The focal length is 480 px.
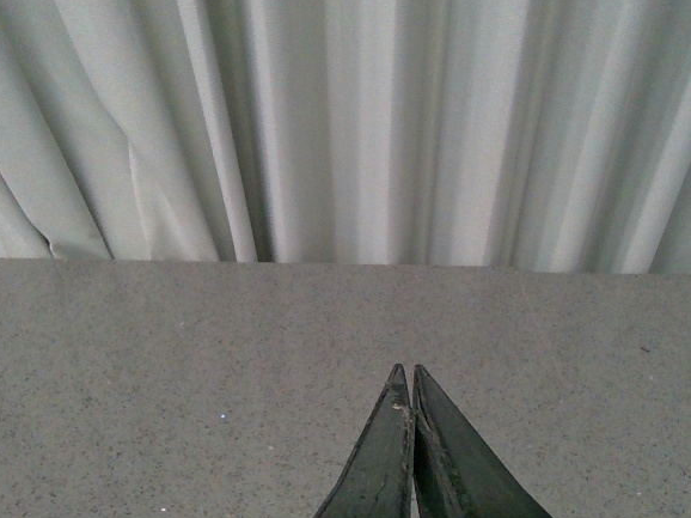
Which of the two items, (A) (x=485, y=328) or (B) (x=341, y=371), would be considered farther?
(A) (x=485, y=328)

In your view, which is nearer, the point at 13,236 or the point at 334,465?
the point at 334,465

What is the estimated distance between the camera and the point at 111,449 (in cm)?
40.4

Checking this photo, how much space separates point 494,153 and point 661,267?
304 millimetres

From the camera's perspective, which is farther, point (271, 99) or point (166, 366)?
point (271, 99)

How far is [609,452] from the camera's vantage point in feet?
1.277

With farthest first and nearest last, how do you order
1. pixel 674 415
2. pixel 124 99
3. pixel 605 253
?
pixel 605 253 > pixel 124 99 > pixel 674 415

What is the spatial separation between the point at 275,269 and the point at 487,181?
0.987ft

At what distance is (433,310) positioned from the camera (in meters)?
0.566

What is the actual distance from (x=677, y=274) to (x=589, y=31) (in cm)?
34.3

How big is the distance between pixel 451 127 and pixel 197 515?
19.53 inches

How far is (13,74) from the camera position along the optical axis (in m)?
0.534

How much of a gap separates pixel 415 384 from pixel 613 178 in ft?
2.041

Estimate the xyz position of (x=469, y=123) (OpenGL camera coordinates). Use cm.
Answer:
(15.1, 16.5, -58.1)

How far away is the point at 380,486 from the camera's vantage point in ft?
0.213

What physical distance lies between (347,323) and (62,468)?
0.299 metres

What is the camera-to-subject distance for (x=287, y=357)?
1.637 feet

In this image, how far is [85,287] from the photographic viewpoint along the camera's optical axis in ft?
2.032

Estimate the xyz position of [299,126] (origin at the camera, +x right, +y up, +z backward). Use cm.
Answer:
(-5.6, 16.3, -58.9)

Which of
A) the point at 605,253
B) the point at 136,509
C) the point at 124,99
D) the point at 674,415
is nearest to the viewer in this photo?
the point at 136,509

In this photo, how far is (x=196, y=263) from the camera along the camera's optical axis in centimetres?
66.5

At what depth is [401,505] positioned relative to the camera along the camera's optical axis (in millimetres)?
63

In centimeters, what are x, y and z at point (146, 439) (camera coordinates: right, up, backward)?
(-17.3, -15.8, -41.3)
